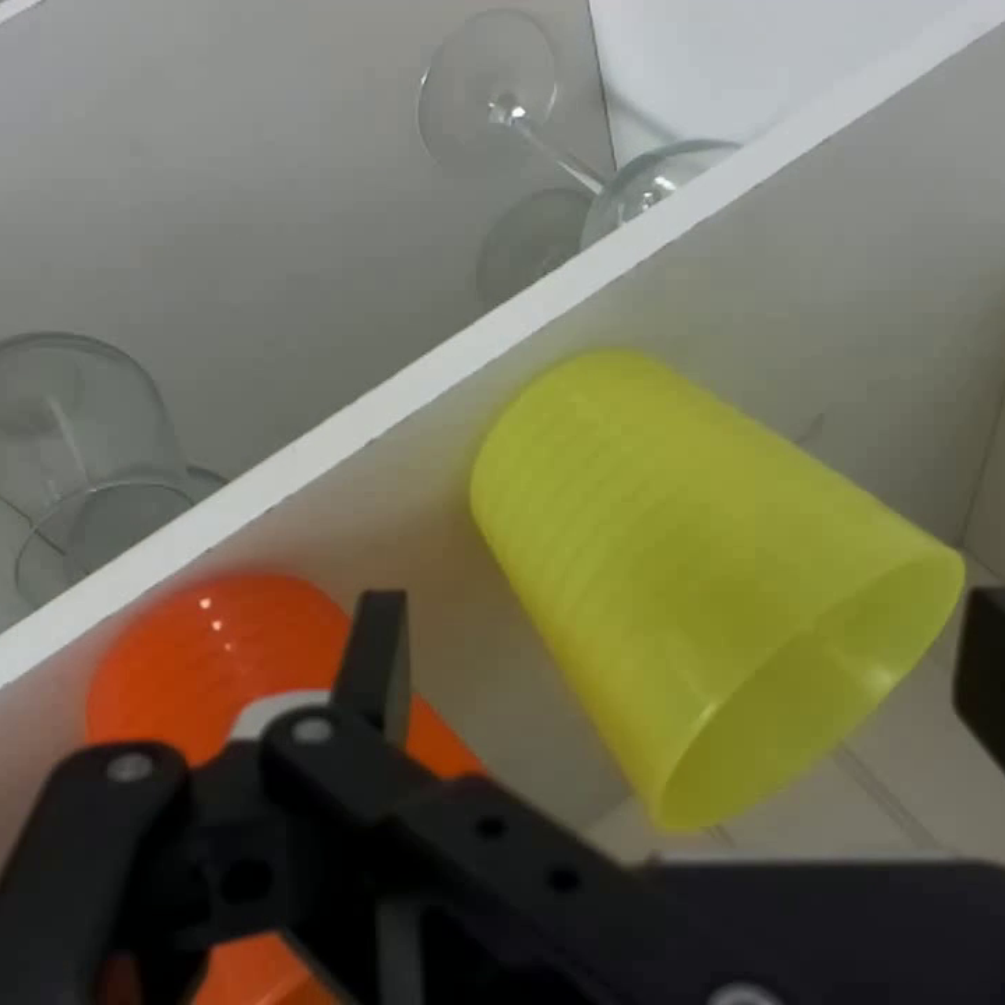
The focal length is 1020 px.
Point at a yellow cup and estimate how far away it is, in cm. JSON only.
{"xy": [739, 598], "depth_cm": 17.7}
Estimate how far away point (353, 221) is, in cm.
47.8
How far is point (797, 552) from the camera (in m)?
0.179
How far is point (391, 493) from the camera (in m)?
0.221
